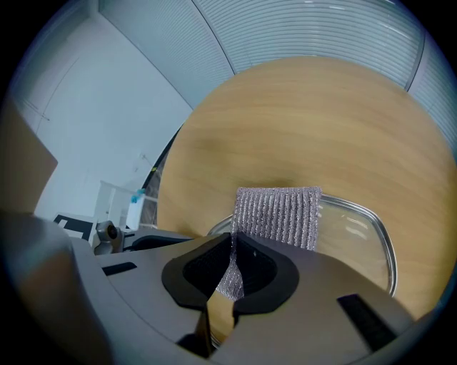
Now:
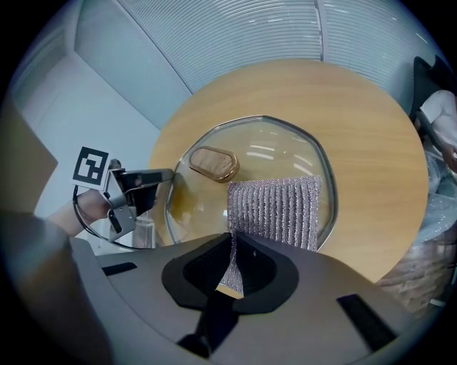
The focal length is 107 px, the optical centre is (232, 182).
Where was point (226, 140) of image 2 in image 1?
hidden
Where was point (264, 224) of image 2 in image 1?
moved
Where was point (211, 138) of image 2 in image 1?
hidden
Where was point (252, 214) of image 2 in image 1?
moved
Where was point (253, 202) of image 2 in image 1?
moved
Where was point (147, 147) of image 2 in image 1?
[170, 120]
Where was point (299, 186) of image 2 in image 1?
moved
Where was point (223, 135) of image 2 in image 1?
hidden
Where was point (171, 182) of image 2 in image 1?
hidden
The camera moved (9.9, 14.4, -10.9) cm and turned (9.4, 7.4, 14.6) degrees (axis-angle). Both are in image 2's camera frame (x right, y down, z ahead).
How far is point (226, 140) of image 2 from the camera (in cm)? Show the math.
In image 1: hidden, so can't triangulate
Depth ~ 21.9 cm
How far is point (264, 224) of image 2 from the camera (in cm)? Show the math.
In image 1: it moved, so can't triangulate
Depth ~ 10.0 cm
